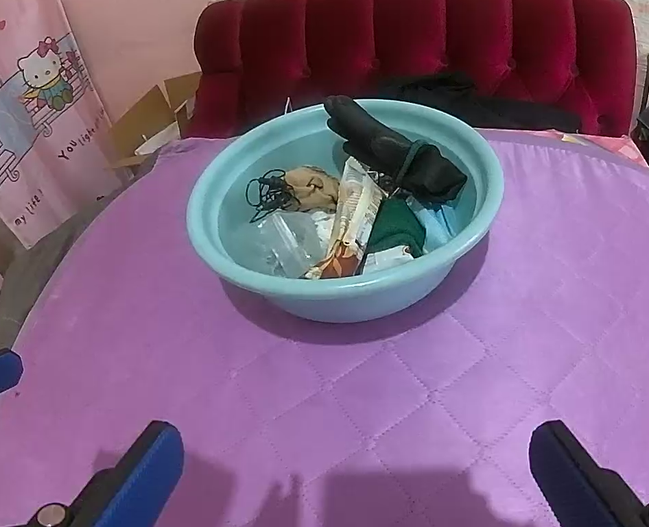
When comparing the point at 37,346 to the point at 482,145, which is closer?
the point at 482,145

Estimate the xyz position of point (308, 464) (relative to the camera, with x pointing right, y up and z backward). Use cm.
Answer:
(-1.4, -14.3, -27.8)

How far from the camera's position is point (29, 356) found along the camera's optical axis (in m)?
0.392

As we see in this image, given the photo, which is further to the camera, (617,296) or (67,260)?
(67,260)

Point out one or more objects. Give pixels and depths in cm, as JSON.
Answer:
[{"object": "light blue basin", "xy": [210, 246], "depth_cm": 31.3}, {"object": "black glove", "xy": [395, 150], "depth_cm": 36.4}]

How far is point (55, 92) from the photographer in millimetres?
1163

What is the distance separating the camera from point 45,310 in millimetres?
434

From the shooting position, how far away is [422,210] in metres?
0.364

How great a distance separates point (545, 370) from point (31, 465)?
18.60 inches

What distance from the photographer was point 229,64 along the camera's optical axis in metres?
1.106

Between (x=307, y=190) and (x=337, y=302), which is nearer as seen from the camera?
(x=337, y=302)

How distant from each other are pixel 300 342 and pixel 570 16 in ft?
3.506

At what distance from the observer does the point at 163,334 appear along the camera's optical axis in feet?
1.257

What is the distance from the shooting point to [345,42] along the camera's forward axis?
1.007 meters

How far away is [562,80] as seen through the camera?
2.931 ft

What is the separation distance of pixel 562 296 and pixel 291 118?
1.069ft

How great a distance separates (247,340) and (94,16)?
4.898 ft

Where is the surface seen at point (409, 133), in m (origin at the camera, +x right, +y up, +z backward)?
(0.086, 0.137, -0.422)
